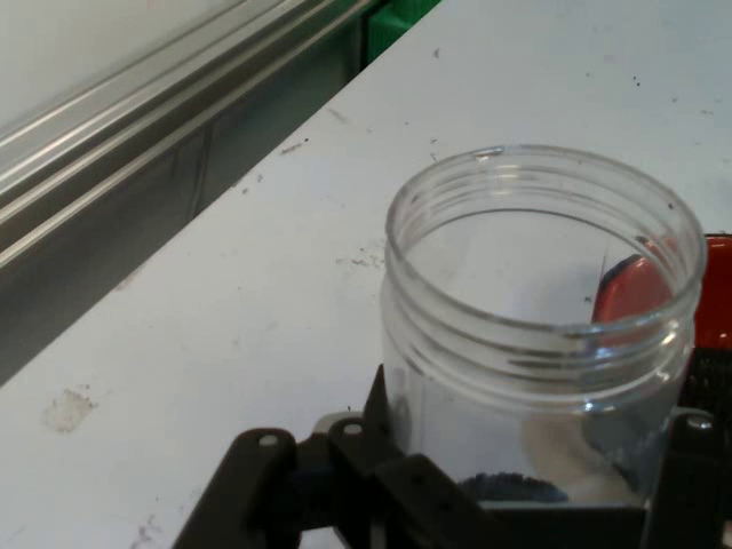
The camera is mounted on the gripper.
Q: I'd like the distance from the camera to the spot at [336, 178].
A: Looks like 45.4 cm.
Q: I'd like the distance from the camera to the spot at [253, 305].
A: Looks like 36.9 cm.
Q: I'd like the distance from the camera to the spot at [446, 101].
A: Looks like 53.2 cm.
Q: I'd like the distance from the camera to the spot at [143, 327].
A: Looks like 35.7 cm.
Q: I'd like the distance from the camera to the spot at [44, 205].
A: Looks like 48.1 cm.
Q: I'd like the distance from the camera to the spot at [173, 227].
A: Looks like 75.4 cm.
